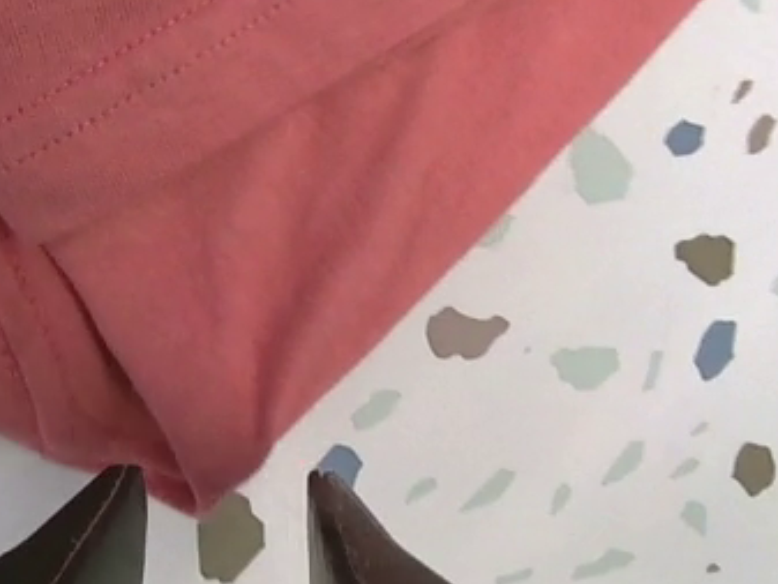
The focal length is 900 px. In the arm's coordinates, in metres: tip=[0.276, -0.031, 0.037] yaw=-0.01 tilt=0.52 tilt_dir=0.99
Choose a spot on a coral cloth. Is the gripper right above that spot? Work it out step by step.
Coral cloth: at (128, 86)
Going straight down, the gripper lands at: (204, 446)
Offset right in the picture ≈ -0.010 m
Offset up in the picture ≈ 0.061 m
Picture right, in the arm's axes = (cos(yaw), sin(yaw)) = (cos(-0.01), sin(-0.01)) = (1.000, -0.010)
Picture up, in the arm's axes = (-sin(yaw), cos(yaw)) = (0.010, 1.000)
Move = offset right · picture right + offset up · picture up = -0.010 · (1.000, -0.010) + 0.061 · (0.010, 1.000) = (-0.009, 0.061) m
New position = tip + move = (0.276, -0.031) + (-0.009, 0.061) = (0.267, 0.030) m
Length of the move = √((-0.009)² + 0.061²) = 0.062 m
Lined up (within 0.02 m)? 0.062 ≥ 0.02, so no
